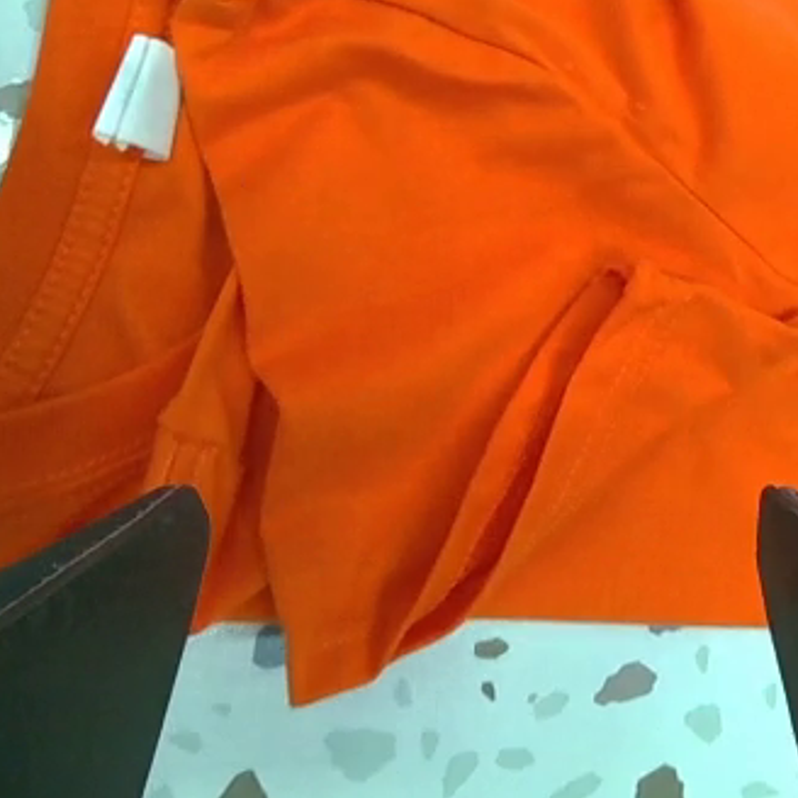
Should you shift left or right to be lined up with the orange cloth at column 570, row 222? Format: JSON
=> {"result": "right"}
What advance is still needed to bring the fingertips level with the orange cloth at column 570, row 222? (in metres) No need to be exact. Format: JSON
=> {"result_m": 0.13}
